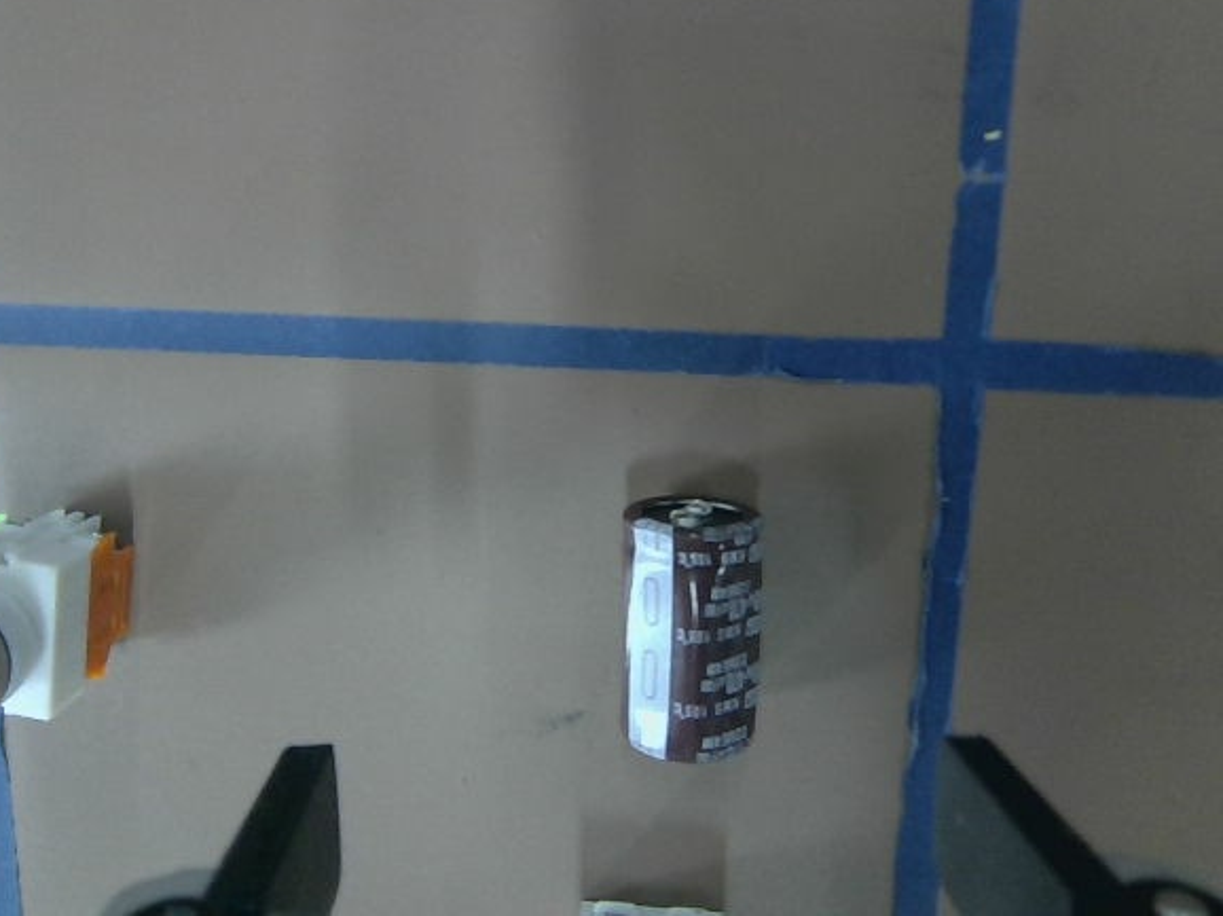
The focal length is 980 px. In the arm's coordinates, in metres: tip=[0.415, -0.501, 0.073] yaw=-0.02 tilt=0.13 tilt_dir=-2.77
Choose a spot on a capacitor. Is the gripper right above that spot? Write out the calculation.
Capacitor: at (695, 546)
Going straight down, the gripper lands at: (637, 656)
Gap right in the picture ≈ 0.012 m
Gap up in the picture ≈ 0.024 m
Picture right, in the arm's axes = (cos(yaw), sin(yaw)) = (cos(-0.02), sin(-0.02)) = (1.000, -0.020)
Picture up, in the arm's axes = (-sin(yaw), cos(yaw)) = (0.020, 1.000)
Move = gap right · picture right + gap up · picture up = 0.012 · (1.000, -0.020) + 0.024 · (0.020, 1.000) = (0.012, 0.024) m
Goal = tip + move = (0.415, -0.501) + (0.012, 0.024) = (0.427, -0.477) m
Length of the move = √(0.012² + 0.024²) = 0.027 m
Lined up (within 0.02 m)? 0.027 ≥ 0.02, so no
